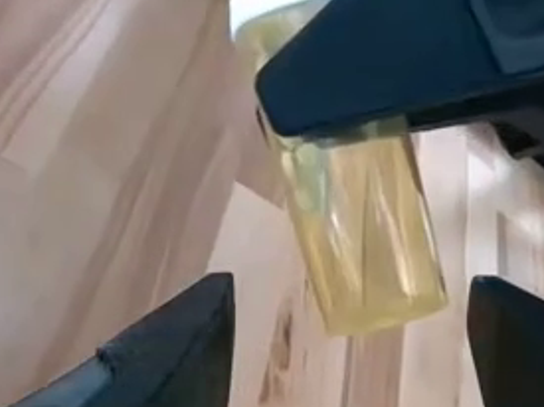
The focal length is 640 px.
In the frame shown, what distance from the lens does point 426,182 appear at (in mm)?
440

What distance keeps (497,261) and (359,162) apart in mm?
372

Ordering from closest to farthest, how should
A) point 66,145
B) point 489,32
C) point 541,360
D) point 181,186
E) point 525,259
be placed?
point 541,360 < point 489,32 < point 66,145 < point 181,186 < point 525,259

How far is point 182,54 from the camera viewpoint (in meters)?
0.350

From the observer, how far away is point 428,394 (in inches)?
14.18

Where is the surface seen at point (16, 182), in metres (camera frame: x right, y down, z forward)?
(-0.103, -0.008, 0.265)

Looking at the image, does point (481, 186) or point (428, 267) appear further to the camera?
point (481, 186)

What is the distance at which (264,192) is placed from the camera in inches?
13.60

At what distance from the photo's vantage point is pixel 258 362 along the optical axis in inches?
11.84

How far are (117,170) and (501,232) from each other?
0.303 m

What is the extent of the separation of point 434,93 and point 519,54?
0.049ft

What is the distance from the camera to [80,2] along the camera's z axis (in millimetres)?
321

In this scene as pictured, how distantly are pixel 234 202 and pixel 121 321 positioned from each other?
89 millimetres

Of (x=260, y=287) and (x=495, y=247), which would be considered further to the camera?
(x=495, y=247)

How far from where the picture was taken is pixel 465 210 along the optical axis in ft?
1.497

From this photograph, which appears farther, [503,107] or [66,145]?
[66,145]

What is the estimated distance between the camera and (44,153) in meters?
0.278

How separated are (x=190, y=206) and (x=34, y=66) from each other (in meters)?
0.095

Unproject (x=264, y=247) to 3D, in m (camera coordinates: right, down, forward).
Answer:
(-0.004, 0.023, 0.330)

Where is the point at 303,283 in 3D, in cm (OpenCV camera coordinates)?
(1.7, 4.2, 33.7)

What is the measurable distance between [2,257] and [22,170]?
39 mm

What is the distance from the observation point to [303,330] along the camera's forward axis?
324 mm

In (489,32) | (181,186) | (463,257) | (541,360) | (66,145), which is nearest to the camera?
(541,360)
